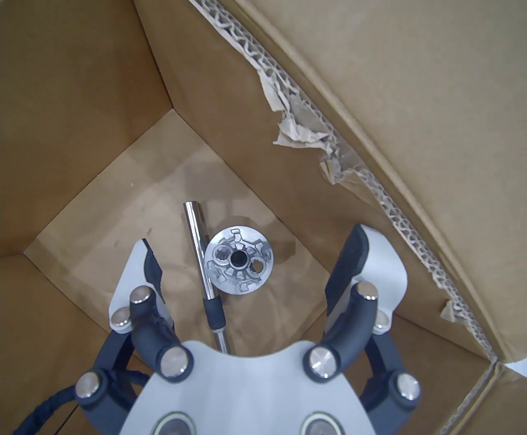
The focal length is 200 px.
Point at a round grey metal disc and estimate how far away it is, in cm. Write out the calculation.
Position in the image: (239, 256)
Endpoints: (204, 260), (273, 260)
Apparent size = 273 − 204 = 69 px
Physical size ≈ 6.1 cm
Depth = focal length × physical size / apparent size = 200 × 6.1 / 69 = 17.7 cm
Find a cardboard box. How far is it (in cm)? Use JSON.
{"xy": [114, 132], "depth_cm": 16.2}
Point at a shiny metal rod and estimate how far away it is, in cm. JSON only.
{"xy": [200, 237], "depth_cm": 19.1}
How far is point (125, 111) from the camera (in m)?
0.154
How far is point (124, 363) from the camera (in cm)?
7.3
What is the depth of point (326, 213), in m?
0.130
